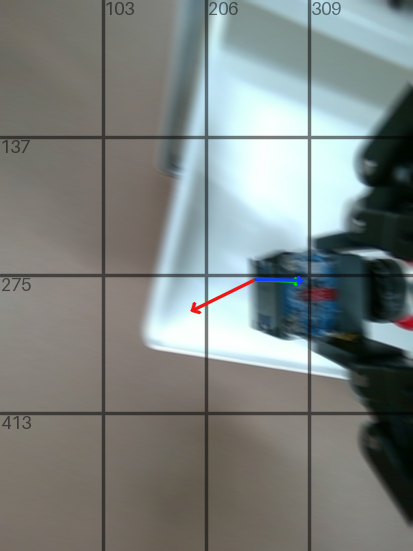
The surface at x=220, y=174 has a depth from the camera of 23.0 centimeters.
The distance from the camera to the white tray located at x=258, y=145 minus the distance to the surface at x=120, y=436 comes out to -8.5 centimeters.
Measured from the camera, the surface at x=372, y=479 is 37.4 centimeters away.
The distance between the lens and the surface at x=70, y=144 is 33.8 centimeters.
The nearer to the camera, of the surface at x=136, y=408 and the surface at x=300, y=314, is the surface at x=300, y=314.
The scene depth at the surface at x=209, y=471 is 33.5 centimeters.
